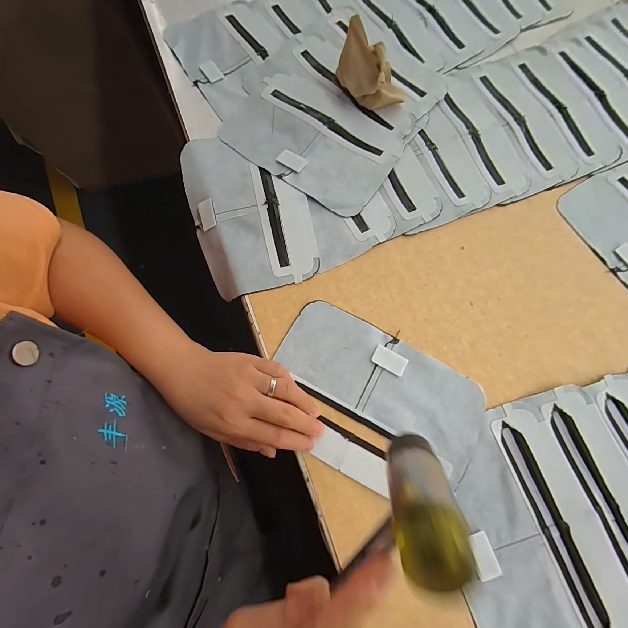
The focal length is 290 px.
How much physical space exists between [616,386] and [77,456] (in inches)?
17.59

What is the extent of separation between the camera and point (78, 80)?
79.7 cm

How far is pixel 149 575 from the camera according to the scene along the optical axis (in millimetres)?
189

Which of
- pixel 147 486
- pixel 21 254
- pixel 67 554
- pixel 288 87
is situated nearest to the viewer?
pixel 67 554

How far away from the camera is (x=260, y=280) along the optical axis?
0.967ft

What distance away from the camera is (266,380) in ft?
0.793

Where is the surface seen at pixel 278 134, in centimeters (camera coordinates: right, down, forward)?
(-4.1, -21.0, 33.7)

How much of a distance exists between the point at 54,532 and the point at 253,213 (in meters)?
0.282

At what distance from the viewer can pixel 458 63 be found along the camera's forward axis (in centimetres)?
37.9

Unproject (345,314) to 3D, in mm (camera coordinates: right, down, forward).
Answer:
(32, 0, 292)

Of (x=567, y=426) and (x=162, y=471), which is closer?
(x=162, y=471)

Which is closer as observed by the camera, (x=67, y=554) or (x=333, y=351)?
(x=67, y=554)

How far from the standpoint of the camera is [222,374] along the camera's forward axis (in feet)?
0.802

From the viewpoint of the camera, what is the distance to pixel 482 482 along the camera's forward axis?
0.255 metres

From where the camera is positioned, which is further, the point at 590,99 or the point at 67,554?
the point at 590,99

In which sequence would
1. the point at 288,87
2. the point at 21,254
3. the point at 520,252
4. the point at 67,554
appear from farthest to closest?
1. the point at 288,87
2. the point at 520,252
3. the point at 21,254
4. the point at 67,554

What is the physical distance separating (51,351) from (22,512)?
0.291ft

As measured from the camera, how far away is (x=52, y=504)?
0.505 feet

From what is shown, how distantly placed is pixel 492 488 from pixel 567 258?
25.3 cm

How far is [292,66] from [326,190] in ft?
0.582

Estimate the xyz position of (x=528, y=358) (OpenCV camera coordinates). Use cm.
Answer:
(21.3, 4.4, 28.7)

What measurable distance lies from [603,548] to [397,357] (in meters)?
0.226

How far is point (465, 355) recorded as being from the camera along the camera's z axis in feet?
0.946
